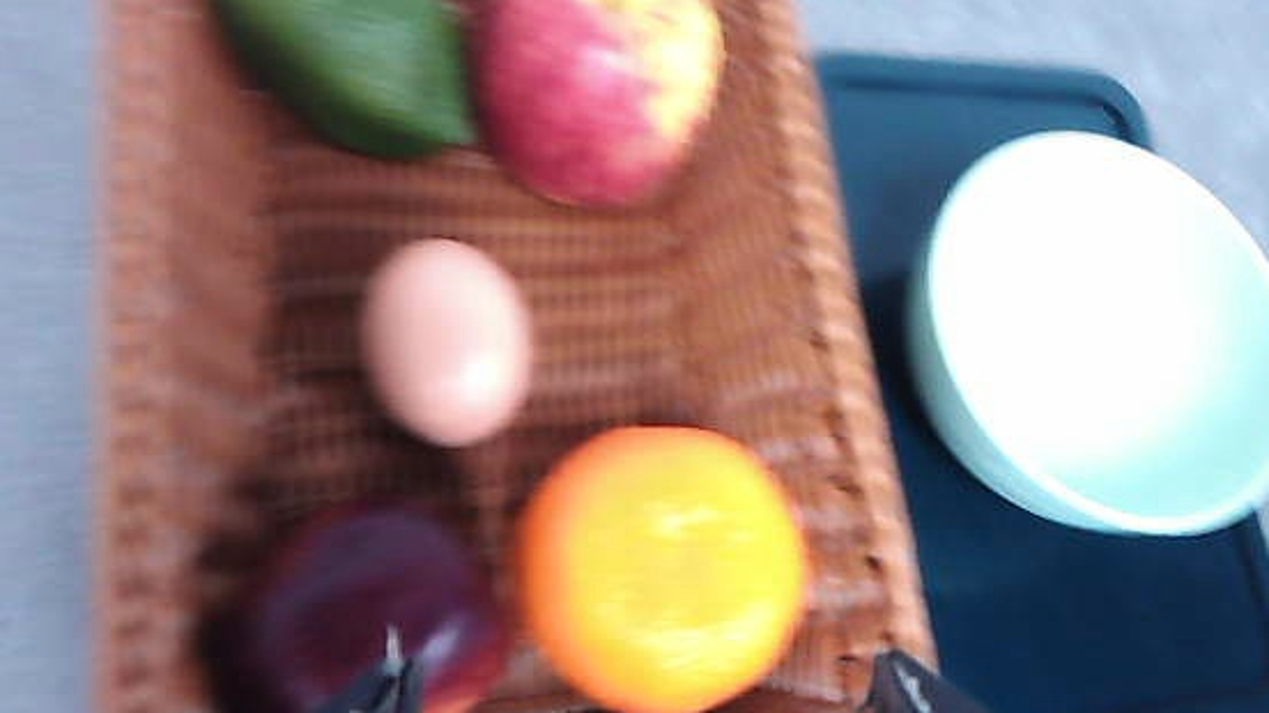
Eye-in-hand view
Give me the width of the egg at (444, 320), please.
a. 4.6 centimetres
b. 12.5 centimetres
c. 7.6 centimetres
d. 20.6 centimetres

a. 4.6 centimetres

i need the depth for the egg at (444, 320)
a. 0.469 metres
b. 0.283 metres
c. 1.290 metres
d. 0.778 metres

b. 0.283 metres

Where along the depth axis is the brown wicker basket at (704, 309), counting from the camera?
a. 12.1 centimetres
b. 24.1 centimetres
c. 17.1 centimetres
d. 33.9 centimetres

d. 33.9 centimetres

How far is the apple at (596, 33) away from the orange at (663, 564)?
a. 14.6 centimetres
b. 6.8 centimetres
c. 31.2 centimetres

a. 14.6 centimetres

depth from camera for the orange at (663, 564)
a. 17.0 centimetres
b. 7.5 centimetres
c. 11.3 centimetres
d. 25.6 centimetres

d. 25.6 centimetres

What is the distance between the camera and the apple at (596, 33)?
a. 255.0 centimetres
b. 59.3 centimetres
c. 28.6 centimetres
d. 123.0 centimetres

c. 28.6 centimetres

